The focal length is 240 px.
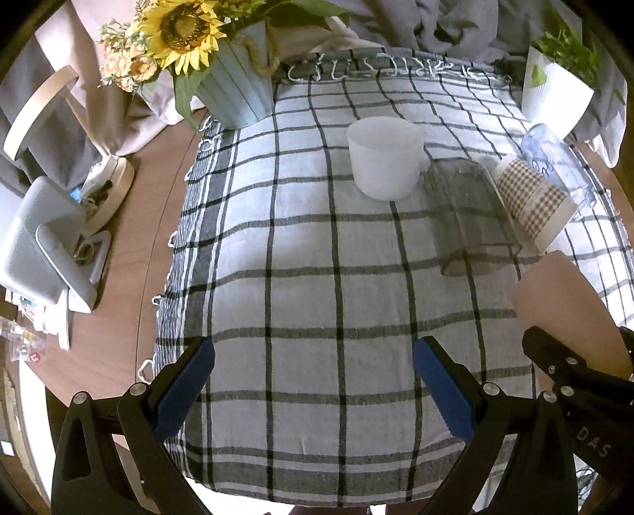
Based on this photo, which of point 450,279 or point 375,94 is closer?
point 450,279

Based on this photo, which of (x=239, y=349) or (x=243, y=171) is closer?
(x=239, y=349)

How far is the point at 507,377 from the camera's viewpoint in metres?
0.142

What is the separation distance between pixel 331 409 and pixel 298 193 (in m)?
0.204

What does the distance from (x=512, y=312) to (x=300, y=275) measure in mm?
198

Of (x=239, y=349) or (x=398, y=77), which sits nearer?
(x=239, y=349)

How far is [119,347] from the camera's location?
0.726 feet

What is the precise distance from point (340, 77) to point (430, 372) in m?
0.465

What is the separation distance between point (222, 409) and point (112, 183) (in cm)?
43.0

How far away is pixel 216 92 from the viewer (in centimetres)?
24.4

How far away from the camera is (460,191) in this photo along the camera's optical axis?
0.156m

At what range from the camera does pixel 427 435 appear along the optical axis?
141 millimetres

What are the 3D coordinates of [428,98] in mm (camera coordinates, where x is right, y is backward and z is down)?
(182, -286, -270)

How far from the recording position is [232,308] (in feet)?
0.685

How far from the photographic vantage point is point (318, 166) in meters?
0.256

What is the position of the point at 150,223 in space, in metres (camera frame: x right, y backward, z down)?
(-0.232, -0.286, -0.065)

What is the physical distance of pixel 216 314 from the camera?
0.688 ft
